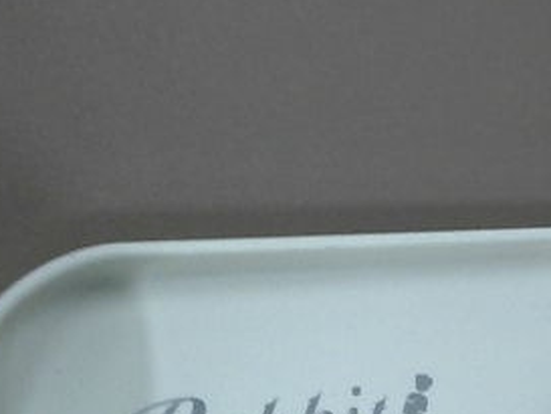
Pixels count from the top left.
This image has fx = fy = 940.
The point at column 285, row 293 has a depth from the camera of 22.0 cm.
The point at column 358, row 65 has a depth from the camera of 23.0 cm.
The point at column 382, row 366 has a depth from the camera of 23.2 cm.
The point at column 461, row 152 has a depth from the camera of 24.4 cm.
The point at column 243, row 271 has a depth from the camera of 21.2 cm.
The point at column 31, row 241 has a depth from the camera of 19.6 cm.
